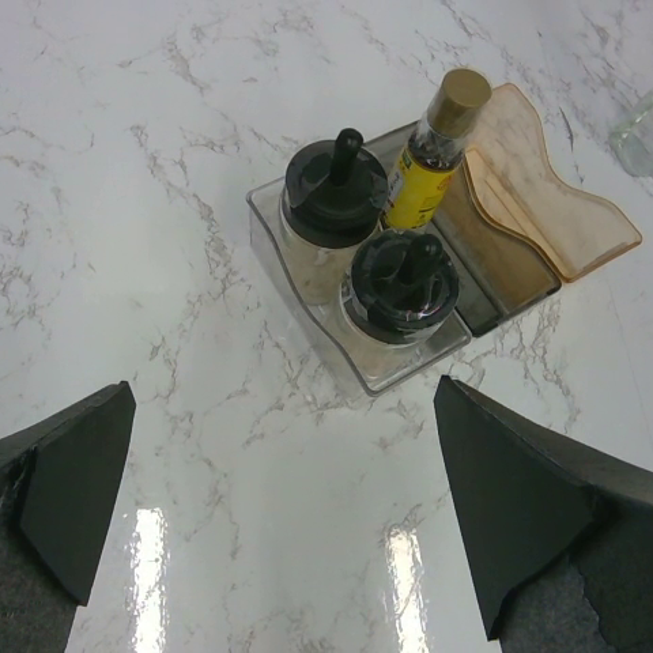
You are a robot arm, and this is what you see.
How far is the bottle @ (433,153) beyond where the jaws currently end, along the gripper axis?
approx. 206 millimeters

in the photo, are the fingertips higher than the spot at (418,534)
yes

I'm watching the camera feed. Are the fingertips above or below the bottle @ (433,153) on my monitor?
below

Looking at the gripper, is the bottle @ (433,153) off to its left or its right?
right

